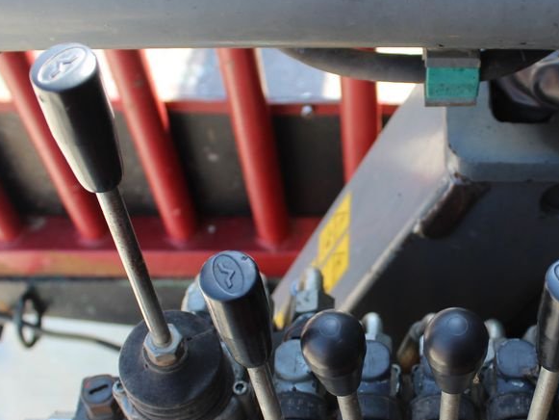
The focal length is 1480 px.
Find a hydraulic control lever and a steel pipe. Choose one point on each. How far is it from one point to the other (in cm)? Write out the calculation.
Hydraulic control lever: pixel (166, 341), depth ≈ 98.7 cm
Steel pipe: pixel (256, 142), depth ≈ 196.5 cm
Gap across the image ≈ 20.6 cm
Depth gap = 196.5 - 98.7 = 97.8 cm
Straight-line distance = sqrt(gap across the image^2 + depth gap^2) = sqrt(20.6^2 + 97.8^2) = 99.9 cm
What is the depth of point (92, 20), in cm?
97.6
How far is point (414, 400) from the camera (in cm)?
109.0
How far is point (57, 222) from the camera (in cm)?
219.5
